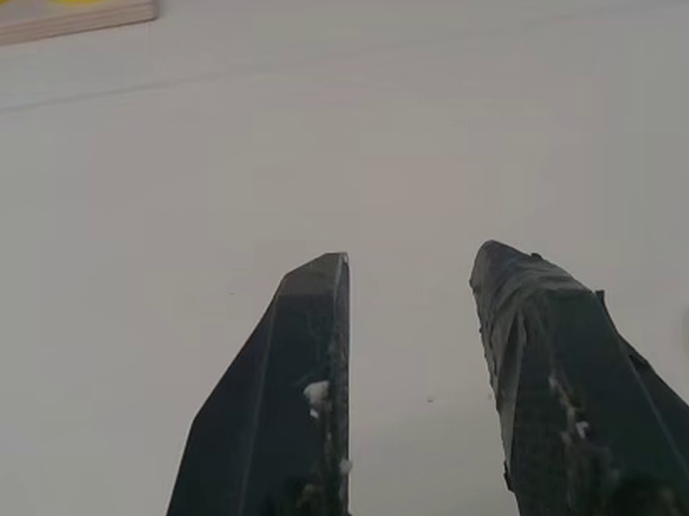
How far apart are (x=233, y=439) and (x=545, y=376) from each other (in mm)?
32

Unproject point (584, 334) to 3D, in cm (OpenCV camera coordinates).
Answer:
(2.5, 0.8, 7.1)

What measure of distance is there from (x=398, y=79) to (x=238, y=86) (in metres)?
0.07

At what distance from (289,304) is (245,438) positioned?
0.02 metres

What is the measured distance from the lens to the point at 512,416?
8.5 cm

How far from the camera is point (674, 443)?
6.2cm

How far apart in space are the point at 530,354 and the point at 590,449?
1.5 cm

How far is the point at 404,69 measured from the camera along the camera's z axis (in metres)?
0.31

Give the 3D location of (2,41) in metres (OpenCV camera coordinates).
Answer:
(-0.182, -0.116, 0.354)

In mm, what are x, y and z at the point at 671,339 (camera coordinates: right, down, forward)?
(95, 24, 193)

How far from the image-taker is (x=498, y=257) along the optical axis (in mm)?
97

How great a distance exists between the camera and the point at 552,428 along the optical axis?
0.07m

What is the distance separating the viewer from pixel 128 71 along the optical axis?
328mm

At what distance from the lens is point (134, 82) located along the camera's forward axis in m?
0.32

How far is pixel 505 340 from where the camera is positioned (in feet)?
0.28

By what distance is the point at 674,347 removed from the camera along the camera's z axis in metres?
0.19
